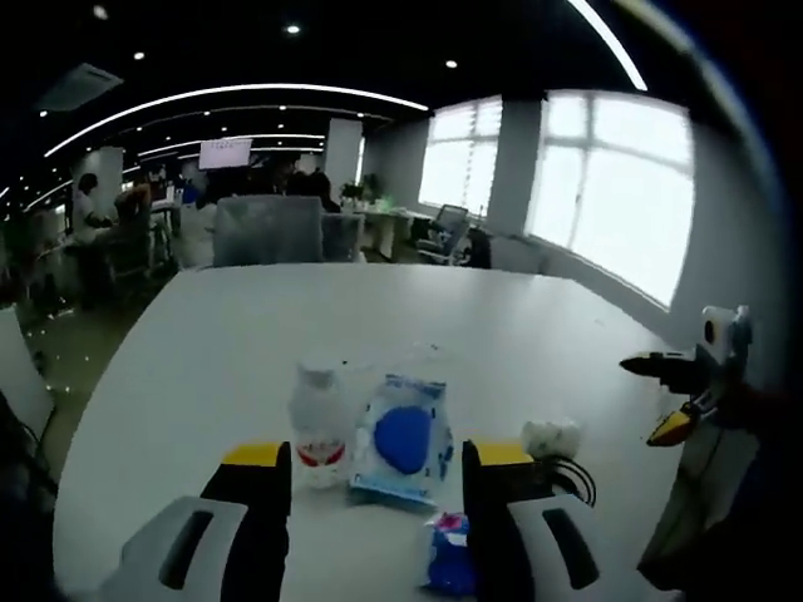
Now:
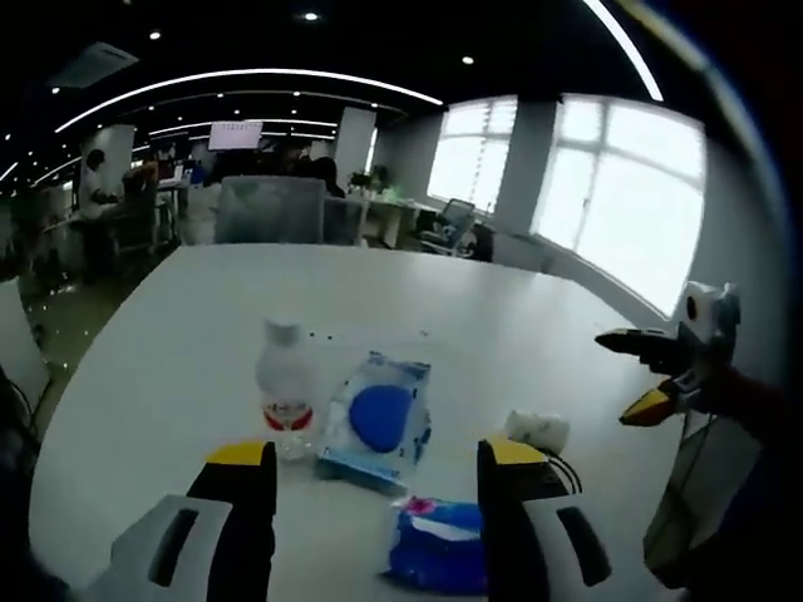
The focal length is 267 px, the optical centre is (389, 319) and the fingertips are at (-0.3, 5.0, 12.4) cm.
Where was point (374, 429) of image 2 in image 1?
[399, 451]
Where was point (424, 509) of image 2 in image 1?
[454, 524]
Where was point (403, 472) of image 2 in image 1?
[431, 491]
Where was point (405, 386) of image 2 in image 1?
[424, 407]
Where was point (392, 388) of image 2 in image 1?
[411, 409]
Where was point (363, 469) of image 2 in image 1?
[393, 493]
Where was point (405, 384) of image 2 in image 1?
[424, 404]
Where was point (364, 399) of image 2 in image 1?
[387, 422]
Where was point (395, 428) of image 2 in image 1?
[420, 448]
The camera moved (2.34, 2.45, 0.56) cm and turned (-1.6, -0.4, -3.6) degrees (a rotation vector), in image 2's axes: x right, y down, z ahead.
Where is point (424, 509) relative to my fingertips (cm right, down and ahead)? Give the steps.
Match in image 1: (454, 524)
Lens distortion: too large to triangulate
Estimated depth ≈ 20.8 cm
Right of the camera ≈ 3.4 cm
Down from the camera ≈ 18.4 cm
From the fingertips = (right, down, depth) - fingertips = (3.4, 18.4, 20.8) - (-0.3, 5.0, 12.4) = (3.7, 13.4, 8.4) cm
Between the fingers? no
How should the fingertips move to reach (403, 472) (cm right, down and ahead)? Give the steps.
Match in image 1: (431, 491)
Lens distortion: too large to triangulate
Estimated depth ≈ 27.0 cm
Right of the camera ≈ 1.6 cm
Down from the camera ≈ 17.5 cm
From the fingertips = (right, down, depth) - fingertips = (1.6, 17.5, 27.0) - (-0.3, 5.0, 12.4) = (1.9, 12.5, 14.6) cm
Between the fingers? no
